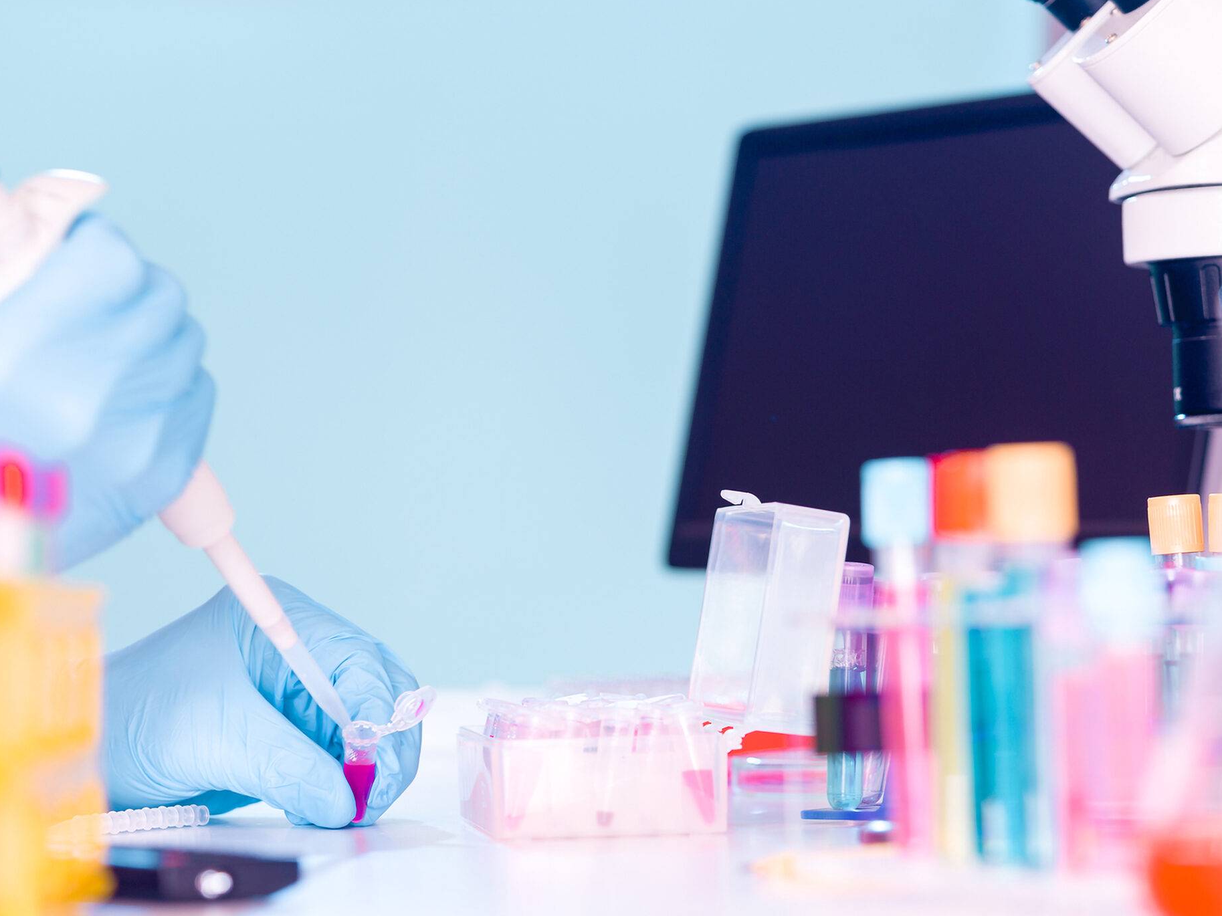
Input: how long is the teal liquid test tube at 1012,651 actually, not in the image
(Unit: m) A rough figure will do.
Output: 0.11
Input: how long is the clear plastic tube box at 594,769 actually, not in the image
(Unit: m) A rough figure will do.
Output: 0.09
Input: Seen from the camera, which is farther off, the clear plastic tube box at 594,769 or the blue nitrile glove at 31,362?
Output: clear plastic tube box
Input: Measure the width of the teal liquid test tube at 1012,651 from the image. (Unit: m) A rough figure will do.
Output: 0.02
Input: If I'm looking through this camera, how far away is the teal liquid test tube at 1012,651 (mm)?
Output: 570
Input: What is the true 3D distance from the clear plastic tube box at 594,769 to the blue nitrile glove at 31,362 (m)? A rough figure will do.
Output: 0.24
